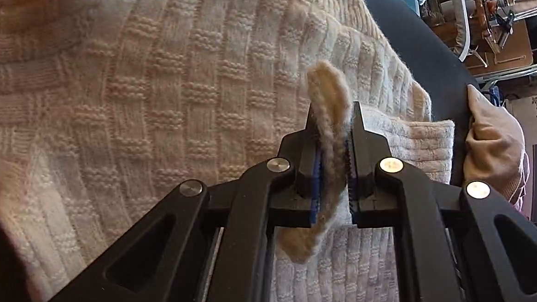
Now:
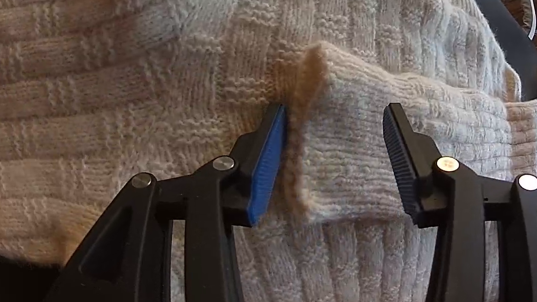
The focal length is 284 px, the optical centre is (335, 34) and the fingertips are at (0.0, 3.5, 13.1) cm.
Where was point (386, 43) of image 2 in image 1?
[258, 58]
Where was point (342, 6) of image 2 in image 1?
[217, 24]
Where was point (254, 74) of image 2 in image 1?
[136, 75]
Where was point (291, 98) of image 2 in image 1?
[165, 97]
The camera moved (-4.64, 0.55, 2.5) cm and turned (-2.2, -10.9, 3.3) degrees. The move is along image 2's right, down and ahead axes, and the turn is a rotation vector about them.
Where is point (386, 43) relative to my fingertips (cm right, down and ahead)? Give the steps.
In image 1: (258, 58)
Lens distortion: small
With the camera's turn undone = (258, 58) rotated by (2.2, 10.9, -3.3) degrees = (315, 49)
Shift in x = 315 - 386 = -71 px
Pixels from centre = 315 - 335 = -20 px
Depth = (focal length * move right - pixels from centre * move ahead) / shift = (284 * (-4.64) - (-20) * 2.5) / (-71) = (-1317.76 - (-50)) / (-71) = -1267.76 / (-71) = 17.9 cm
Right of the camera = (x - centre x) * depth / focal length = (386 - 335) * 17.9 / 284 = 3.2 cm
Down from the camera = (y - centre y) * depth / focal length = (43 - 34) * 17.9 / 284 = 0.6 cm
From the fingertips = (right, down, depth) - fingertips = (3.2, 0.6, 17.9) - (0.0, 3.5, 13.1) = (3.2, -2.9, 4.8) cm
Between the fingers? no
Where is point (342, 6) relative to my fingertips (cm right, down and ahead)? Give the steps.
In image 1: (217, 24)
Lens distortion: too large to triangulate
Depth by eye ~ 15.8 cm
Right of the camera = (x - centre x) * depth / focal length = (342 - 335) * 15.8 / 284 = 0.4 cm
Down from the camera = (y - centre y) * depth / focal length = (6 - 34) * 15.8 / 284 = -1.6 cm
From the fingertips = (right, down, depth) - fingertips = (0.4, -1.6, 15.8) - (0.0, 3.5, 13.1) = (0.4, -5.1, 2.7) cm
Between the fingers? no
